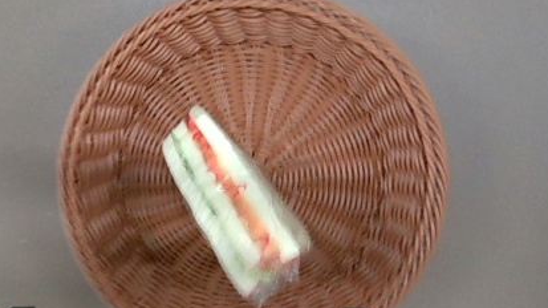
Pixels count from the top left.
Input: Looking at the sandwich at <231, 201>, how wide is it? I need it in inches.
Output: 2.2 in.
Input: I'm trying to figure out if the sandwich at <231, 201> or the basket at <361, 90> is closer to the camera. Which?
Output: The sandwich.
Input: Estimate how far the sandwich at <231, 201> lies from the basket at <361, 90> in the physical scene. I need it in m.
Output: 0.146 m.
